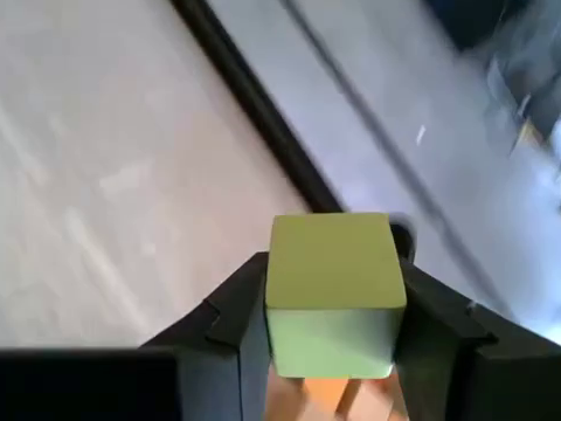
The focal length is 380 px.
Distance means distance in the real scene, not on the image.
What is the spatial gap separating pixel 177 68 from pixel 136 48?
3.4cm

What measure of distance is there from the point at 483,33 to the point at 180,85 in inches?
106.38

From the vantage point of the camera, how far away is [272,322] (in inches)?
3.34

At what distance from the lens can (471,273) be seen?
182.0 cm

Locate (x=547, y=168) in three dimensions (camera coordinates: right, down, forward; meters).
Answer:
(1.837, -0.285, 2.569)

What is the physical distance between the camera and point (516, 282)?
197.5 cm

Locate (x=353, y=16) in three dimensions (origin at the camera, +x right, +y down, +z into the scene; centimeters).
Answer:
(39.0, -103.1, 200.6)

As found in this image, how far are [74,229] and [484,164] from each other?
236.2 cm

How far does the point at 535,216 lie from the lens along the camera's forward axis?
2292 mm

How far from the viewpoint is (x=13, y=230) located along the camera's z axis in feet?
0.738

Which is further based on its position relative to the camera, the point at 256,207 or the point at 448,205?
the point at 448,205

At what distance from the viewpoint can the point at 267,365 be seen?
92 mm

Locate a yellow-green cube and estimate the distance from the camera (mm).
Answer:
[336, 263], 90 mm

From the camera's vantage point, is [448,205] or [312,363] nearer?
[312,363]

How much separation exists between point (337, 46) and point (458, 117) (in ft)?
2.928

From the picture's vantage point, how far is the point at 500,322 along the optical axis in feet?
0.219

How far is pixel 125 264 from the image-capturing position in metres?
0.249

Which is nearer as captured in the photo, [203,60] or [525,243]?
[203,60]
